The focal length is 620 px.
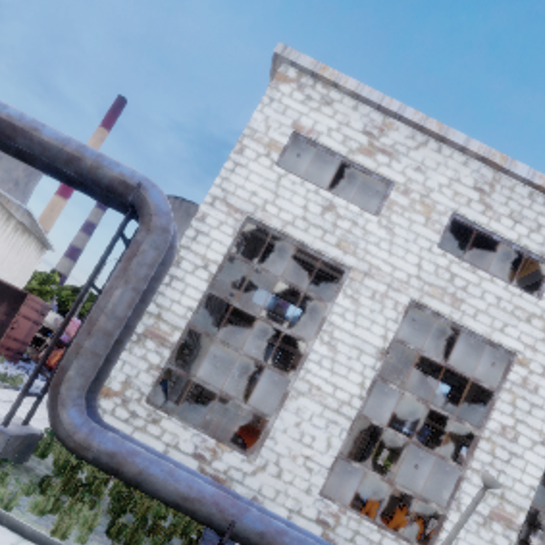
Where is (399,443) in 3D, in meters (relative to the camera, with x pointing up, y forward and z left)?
(-16.70, 59.23, -12.30)

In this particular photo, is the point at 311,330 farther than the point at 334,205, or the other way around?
the point at 311,330

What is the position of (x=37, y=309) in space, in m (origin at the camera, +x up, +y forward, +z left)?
(-1.71, 27.83, 10.71)

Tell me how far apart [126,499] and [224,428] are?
17367 mm

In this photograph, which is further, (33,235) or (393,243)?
(33,235)

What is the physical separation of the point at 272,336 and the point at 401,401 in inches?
294

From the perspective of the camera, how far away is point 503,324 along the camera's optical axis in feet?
49.4

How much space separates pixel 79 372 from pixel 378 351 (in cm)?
747

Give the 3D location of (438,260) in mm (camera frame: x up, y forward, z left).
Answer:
(257, 15314, -4081)

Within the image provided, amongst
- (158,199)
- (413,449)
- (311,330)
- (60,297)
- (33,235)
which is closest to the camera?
(158,199)

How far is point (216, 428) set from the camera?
89.2 feet

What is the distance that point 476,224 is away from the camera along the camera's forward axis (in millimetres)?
15657

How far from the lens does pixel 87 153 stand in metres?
10.6

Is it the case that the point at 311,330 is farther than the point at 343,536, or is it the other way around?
the point at 311,330

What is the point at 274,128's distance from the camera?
15.8 metres

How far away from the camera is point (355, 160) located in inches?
621

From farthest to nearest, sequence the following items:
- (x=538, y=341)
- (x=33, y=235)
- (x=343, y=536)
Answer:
(x=33, y=235) > (x=538, y=341) > (x=343, y=536)

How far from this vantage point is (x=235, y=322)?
32.1 metres

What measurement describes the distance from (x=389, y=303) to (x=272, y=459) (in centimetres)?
465

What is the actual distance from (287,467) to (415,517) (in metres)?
19.7

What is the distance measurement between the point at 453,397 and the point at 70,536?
27.9 meters

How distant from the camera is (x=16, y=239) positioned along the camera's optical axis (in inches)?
1825

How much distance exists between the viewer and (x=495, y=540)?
13859 millimetres
